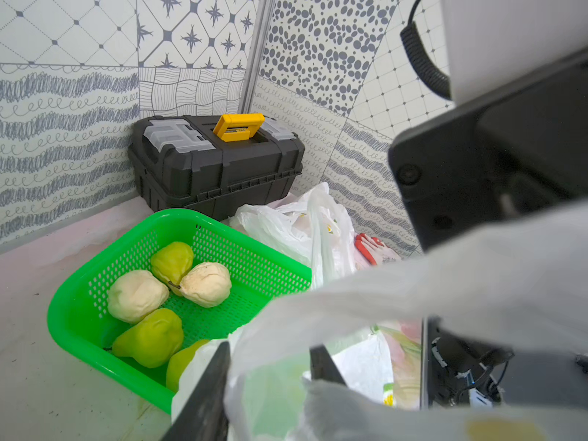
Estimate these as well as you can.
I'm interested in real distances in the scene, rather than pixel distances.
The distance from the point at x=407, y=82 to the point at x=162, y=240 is sixty-six centimetres.
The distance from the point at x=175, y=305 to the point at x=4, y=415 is twenty-one centimetres.
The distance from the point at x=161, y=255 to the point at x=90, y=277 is eleven centimetres.
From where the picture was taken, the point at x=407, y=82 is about sixty-three centimetres away.
